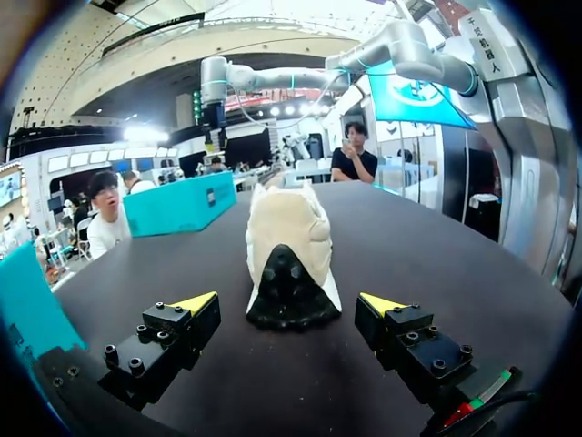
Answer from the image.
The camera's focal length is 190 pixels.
Between pixel (216, 73) and pixel (200, 240), the nearer to the camera turns out to be pixel (200, 240).
Checking pixel (156, 237) against pixel (138, 272), the one with less depth is pixel (138, 272).
The difference in camera distance, pixel (235, 219) minus pixel (448, 234), is 10.4 inches.
